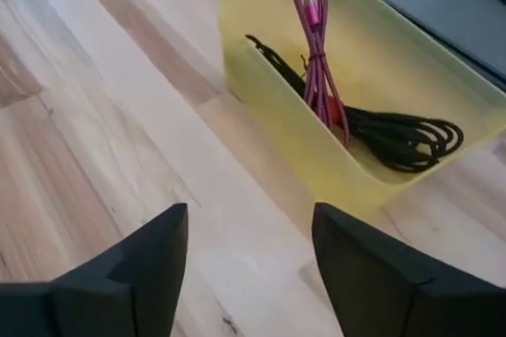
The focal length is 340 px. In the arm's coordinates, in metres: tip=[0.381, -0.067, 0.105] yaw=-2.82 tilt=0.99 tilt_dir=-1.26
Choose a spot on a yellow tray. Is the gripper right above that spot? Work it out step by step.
Yellow tray: pixel (397, 73)
Going straight down, the gripper lands at: (234, 302)
Offset right in the image ≈ 0.137 m
Offset up in the image ≈ 0.176 m
Image right, in the arm's axes = (cos(yaw), sin(yaw)) = (cos(-2.82), sin(-2.82)) = (-0.949, -0.316)
Image up, in the arm's axes = (-sin(yaw), cos(yaw)) = (0.316, -0.949)
Move = offset right × image right + offset up × image up = 0.137 × (-0.949, -0.316) + 0.176 × (0.316, -0.949) = (-0.074, -0.210) m
New position = tip + move = (0.381, -0.067) + (-0.074, -0.210) = (0.307, -0.277) m
Length of the move = √((-0.074)² + (-0.210)²) = 0.223 m
Lined up (within 0.02 m)? 0.223 ≥ 0.02, so no
